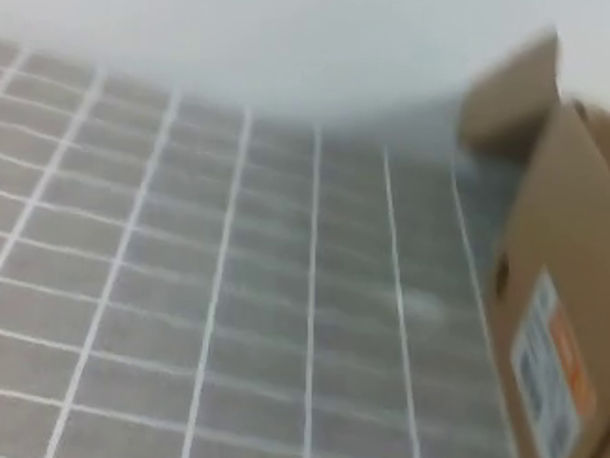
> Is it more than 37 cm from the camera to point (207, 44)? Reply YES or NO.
YES.
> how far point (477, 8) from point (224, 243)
roughly 26.3 cm
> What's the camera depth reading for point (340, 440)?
I'd say 48.5 cm.
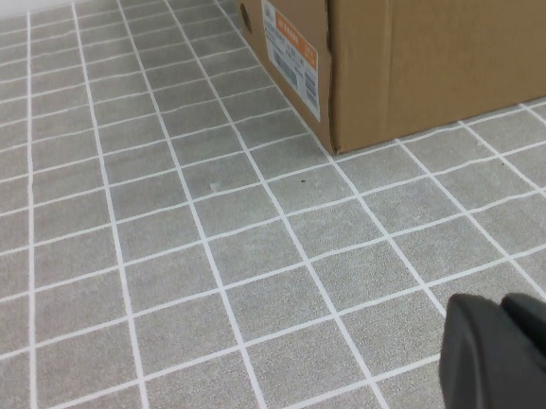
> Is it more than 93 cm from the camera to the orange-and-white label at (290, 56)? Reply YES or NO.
NO.
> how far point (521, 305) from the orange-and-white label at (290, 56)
roughly 33.0 cm
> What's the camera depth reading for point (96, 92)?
I'd say 49.0 cm.
